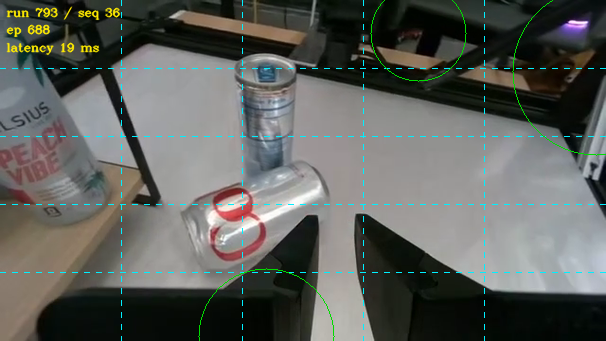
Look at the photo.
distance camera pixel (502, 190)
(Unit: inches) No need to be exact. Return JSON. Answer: {"answer_in": 15}
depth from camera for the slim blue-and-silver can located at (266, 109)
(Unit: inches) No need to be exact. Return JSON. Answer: {"answer_in": 10}
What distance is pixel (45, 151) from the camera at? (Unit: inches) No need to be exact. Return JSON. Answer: {"answer_in": 8}
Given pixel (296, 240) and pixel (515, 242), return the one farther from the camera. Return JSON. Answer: {"answer": "pixel (515, 242)"}
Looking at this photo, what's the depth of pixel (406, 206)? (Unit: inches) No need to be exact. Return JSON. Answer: {"answer_in": 14}
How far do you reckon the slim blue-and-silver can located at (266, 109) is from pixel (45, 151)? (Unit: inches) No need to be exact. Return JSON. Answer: {"answer_in": 6}
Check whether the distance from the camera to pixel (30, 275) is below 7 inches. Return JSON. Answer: {"answer": false}
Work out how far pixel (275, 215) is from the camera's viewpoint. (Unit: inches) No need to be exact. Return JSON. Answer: {"answer_in": 10}
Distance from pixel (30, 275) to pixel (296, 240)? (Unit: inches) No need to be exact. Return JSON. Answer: {"answer_in": 9}
